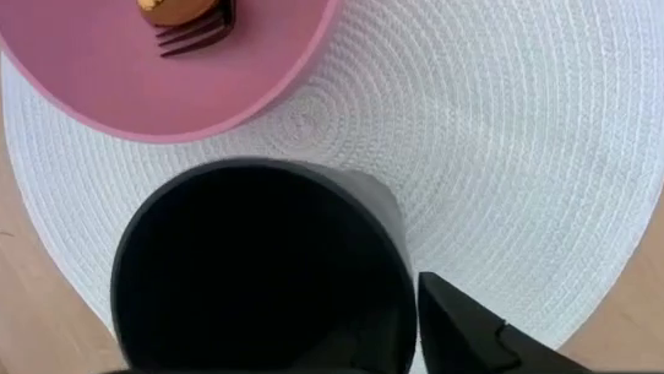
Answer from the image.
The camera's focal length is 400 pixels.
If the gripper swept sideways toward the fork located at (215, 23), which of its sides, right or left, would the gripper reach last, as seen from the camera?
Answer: left
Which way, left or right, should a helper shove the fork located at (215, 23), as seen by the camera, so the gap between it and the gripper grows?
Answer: left
